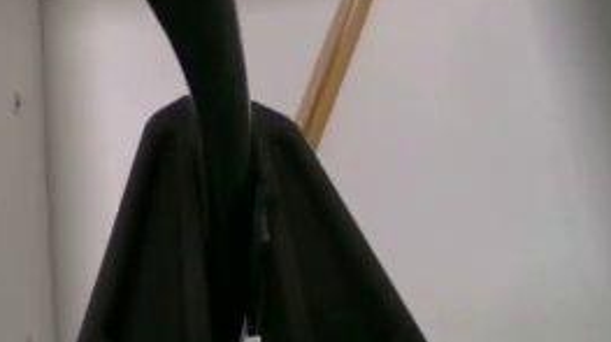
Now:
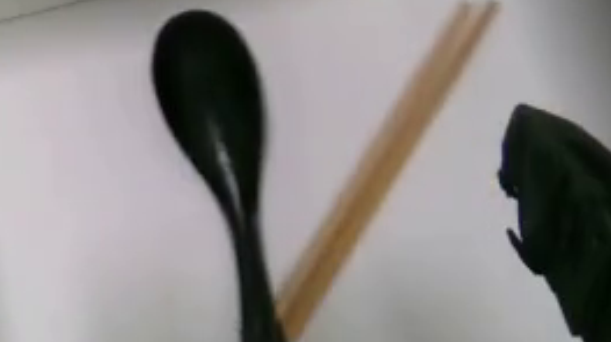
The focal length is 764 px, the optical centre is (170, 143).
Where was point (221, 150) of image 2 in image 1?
moved
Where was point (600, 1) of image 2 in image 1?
[604, 24]
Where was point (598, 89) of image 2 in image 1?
[594, 89]
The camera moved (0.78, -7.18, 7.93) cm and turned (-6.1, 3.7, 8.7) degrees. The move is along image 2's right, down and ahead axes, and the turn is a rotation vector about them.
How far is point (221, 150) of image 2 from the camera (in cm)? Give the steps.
In image 1: it moved, so can't triangulate
Depth ≈ 27.7 cm
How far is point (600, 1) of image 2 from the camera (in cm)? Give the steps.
In image 1: (604, 24)
Lens distortion: small
Without the rotation = (604, 24) rotated by (6.1, -3.7, -8.7) degrees = (523, -116)
Parallax in y = -116 − 1 = -117 px
Pixels from centre = -116 − 143 = -259 px
Depth = (focal length × move down − pixels from centre × move ahead) ÷ parallax = (764 × (-7.18) − (-259) × 7.93) ÷ (-117) = (-5485.52 − (-2053.87)) ÷ (-117) = -3431.65 ÷ (-117) = 29.3 cm
